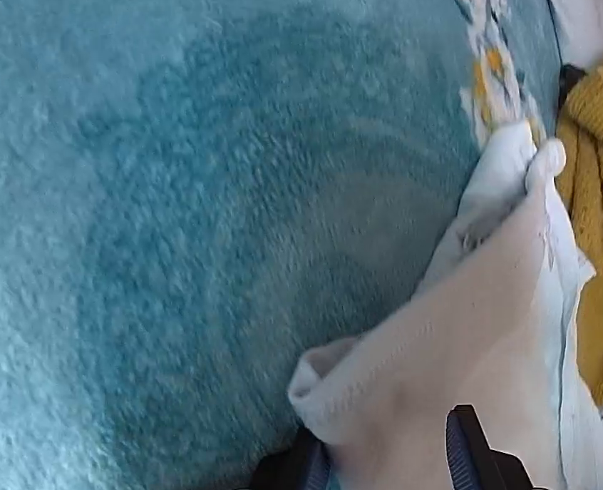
- How far is the pale garment at <449, 371> from me, looking through this camera? Give it in millimetres.
- 150 millimeters.
- How far is the spot at <281, 386> from me, looking through this camera? Give it in millimetres.
- 109 millimeters.
- How far is the spot at <307, 434> from me, looking through this camera? Give it in millimetres.
- 106 millimeters.
- How far is the spot at <211, 275> from me, looking through this camera? Give it in millimetres.
- 98 millimeters.
- How far is the spot at <103, 75> from me, looking through this camera? Give it in millimetres.
- 80 millimeters.
- How far is the spot at <322, 349> from me, looking through this camera? Give it in millimetres.
- 120 millimeters.
- What is the depth value of the spot at <194, 370>? Give it in millimetres.
- I'd estimate 92 millimeters.
